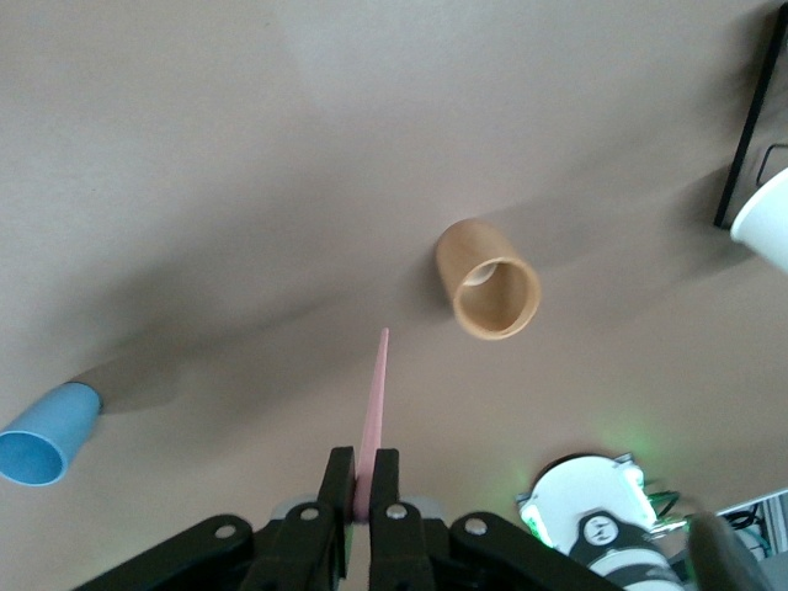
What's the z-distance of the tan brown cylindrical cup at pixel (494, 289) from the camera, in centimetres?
52.2
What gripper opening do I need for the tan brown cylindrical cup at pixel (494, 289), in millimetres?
76
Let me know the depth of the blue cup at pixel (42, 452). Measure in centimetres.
54.7
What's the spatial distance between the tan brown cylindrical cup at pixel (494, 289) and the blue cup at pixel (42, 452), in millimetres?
551
